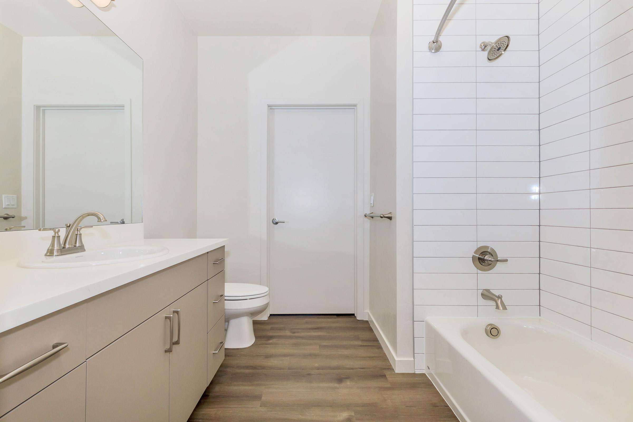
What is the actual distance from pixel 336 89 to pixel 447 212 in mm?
1479

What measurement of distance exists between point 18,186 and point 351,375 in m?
1.74

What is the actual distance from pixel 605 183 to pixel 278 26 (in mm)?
2376

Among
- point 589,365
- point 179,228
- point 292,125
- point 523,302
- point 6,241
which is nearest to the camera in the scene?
point 6,241

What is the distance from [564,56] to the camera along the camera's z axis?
4.89 feet

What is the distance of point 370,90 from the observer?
8.20 ft

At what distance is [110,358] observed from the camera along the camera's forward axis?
2.45ft

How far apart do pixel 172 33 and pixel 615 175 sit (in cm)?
269

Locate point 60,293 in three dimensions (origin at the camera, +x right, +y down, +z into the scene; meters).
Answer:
(-0.52, 0.17, 0.59)

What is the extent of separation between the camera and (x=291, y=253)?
8.56 ft

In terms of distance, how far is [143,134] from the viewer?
1.67 metres

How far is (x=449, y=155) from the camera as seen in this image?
1678 mm

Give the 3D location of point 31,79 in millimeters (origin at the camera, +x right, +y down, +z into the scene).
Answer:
(-1022, -470, 1038)

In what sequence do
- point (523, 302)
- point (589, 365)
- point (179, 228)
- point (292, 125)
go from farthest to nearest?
point (292, 125) > point (179, 228) > point (523, 302) > point (589, 365)

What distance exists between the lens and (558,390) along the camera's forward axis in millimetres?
1332

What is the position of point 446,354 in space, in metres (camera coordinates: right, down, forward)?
(0.64, 0.70, 1.42)

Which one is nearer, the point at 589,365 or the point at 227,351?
the point at 589,365

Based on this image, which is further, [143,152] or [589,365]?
[143,152]

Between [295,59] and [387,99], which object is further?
[295,59]

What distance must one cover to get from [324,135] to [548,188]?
1672 millimetres

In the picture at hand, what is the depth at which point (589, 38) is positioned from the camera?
52.7 inches

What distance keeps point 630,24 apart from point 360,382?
2.02 m

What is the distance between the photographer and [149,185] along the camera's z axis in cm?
176
